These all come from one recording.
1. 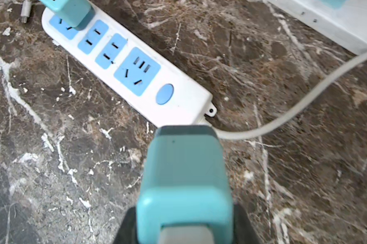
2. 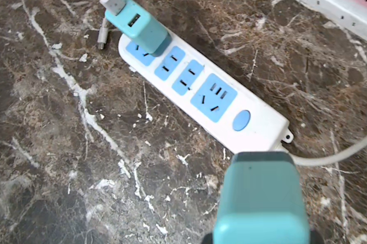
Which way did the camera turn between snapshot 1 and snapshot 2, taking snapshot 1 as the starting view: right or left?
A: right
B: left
B
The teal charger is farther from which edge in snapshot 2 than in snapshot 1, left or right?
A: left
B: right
A
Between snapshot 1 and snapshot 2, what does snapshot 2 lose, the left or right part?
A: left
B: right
B
